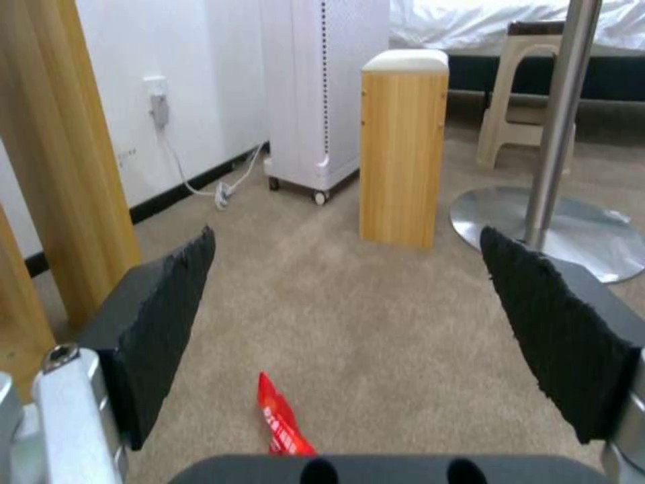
Give me the difference in range between the surface at (x=211, y=203) and the surface at (x=453, y=429), the first being farther.
Answer: Just about 2.7 feet.
Give me the difference in range between the surface at (x=170, y=171) and the surface at (x=502, y=208), the first being farther.
Answer: Just about 0.7 feet.
How far off is the surface at (x=594, y=182) from whoever took this picture?
Answer: The surface at (x=594, y=182) sits about 4.7 feet away.
How far is the surface at (x=170, y=171) to the surface at (x=502, y=208)?
Answer: About 4.6 feet apart.
Give the depth of the surface at (x=229, y=148) relative to the camera.
Answer: Around 5.7 feet.
Give me the depth of the surface at (x=199, y=204).
Answer: The camera is 4.7 feet from the surface at (x=199, y=204).
